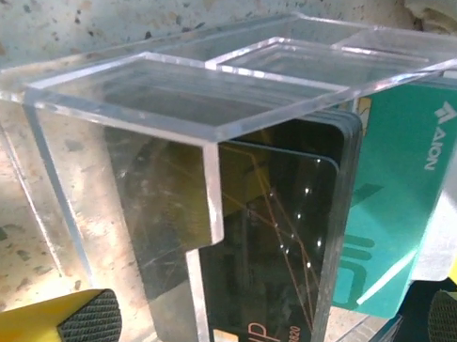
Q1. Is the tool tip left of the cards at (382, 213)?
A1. Yes.

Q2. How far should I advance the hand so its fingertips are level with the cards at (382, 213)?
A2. About 2.3 centimetres.

